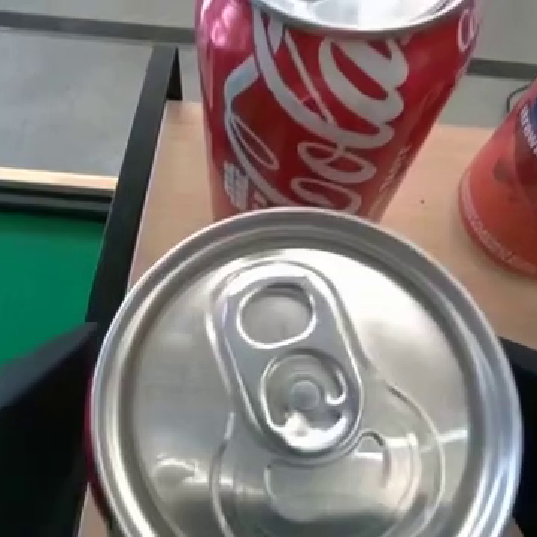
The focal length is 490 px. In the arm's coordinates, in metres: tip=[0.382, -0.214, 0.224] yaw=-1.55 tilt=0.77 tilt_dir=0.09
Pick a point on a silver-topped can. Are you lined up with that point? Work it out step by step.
Silver-topped can: at (296, 379)
Spot straight below the gripper: (286, 350)
Offset right in the image ~ 0.001 m
Offset up in the image ~ -0.013 m
Image right, in the arm's axes = (cos(yaw), sin(yaw)) = (cos(-1.55), sin(-1.55)) = (0.021, -1.000)
Image up, in the arm's axes = (-sin(yaw), cos(yaw)) = (1.000, 0.021)
Move = offset right * image right + offset up * image up = 0.001 * (0.021, -1.000) + (-0.013) * (1.000, 0.021) = (-0.013, -0.001) m
Goal = tip + move = (0.382, -0.214) + (-0.013, -0.001) = (0.369, -0.215) m
Distance to move = sqrt((-0.013)**2 + (-0.001)**2) = 0.013 m
Lined up (within 0.02 m)? 0.013 < 0.02, so yes
